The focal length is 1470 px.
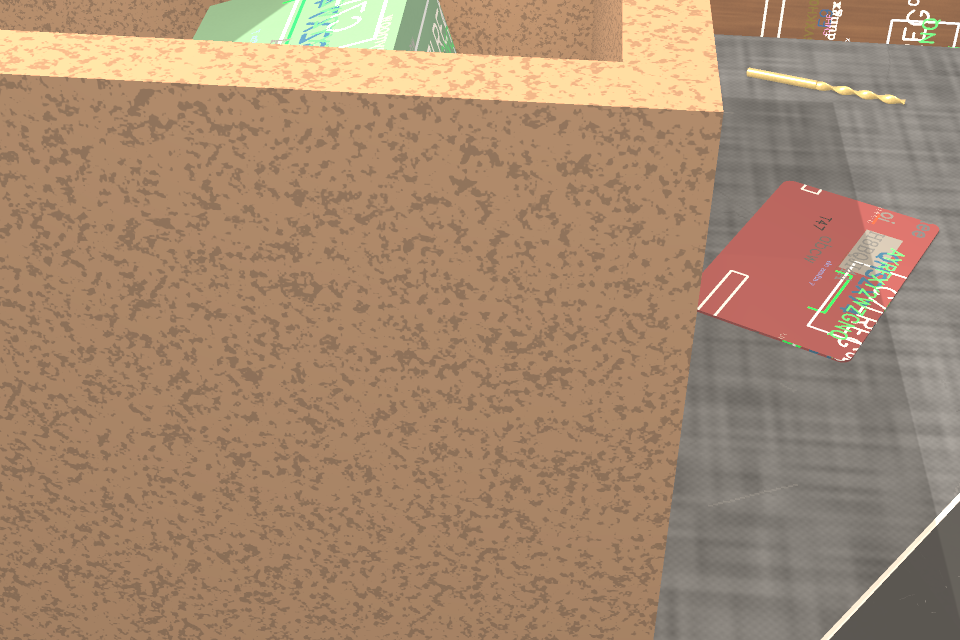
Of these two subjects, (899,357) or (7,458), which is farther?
(899,357)

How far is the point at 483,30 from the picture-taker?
1.467ft

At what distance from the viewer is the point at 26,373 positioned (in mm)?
216

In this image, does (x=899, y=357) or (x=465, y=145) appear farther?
(x=899, y=357)

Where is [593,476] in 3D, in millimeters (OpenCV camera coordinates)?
(17, 23, 219)

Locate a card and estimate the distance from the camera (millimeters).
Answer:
(814, 269), 456 millimeters

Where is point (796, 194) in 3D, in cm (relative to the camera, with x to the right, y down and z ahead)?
(10.6, -4.2, 49.2)

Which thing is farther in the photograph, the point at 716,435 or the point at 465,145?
the point at 716,435

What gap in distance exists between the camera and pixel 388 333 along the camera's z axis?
206 mm

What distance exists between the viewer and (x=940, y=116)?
21.27 inches

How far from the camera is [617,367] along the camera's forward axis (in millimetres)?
207

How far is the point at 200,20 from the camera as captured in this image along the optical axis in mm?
452

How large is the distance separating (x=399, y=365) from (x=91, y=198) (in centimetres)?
4.8

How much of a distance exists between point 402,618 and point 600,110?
0.323 ft

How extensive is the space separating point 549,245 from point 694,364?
0.752ft

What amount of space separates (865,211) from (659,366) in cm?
29.9

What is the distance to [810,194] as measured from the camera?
492 mm

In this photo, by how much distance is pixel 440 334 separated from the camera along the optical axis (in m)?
0.21
